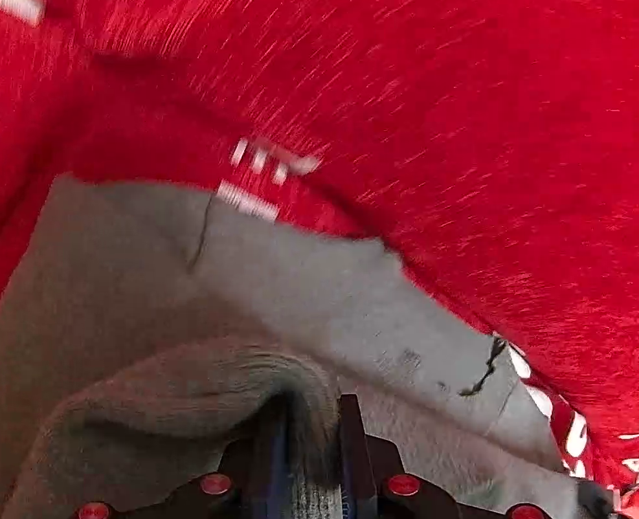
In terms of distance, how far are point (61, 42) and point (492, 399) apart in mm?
325

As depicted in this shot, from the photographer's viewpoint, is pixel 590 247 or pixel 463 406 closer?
pixel 590 247

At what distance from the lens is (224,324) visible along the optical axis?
0.137 m

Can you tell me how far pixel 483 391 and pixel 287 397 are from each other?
0.169 meters

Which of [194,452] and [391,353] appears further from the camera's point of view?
[391,353]

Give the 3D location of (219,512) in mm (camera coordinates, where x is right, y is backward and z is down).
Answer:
(-19, -64, 49)

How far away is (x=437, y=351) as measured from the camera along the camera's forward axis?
0.692 ft

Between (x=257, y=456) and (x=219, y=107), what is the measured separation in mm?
143

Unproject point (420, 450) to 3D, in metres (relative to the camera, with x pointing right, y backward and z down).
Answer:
(0.047, -0.163, 0.086)

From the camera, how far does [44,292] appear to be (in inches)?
4.25

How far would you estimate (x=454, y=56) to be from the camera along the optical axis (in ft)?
0.403

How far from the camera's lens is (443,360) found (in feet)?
0.694

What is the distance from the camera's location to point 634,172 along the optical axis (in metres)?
0.133

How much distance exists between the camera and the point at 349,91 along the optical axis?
0.471ft

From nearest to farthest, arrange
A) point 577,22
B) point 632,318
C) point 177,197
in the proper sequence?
point 577,22 → point 177,197 → point 632,318

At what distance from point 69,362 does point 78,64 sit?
0.145 metres

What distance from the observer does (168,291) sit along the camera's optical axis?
132mm

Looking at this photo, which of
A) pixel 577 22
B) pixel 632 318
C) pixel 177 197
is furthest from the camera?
pixel 632 318

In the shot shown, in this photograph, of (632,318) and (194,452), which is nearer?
(194,452)

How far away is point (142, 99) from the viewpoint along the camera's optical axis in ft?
0.561

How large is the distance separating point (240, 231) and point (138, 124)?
7.4 centimetres

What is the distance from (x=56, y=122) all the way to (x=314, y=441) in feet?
0.544

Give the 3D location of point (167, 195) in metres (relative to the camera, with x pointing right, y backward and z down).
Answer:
(-0.061, -0.151, -0.027)
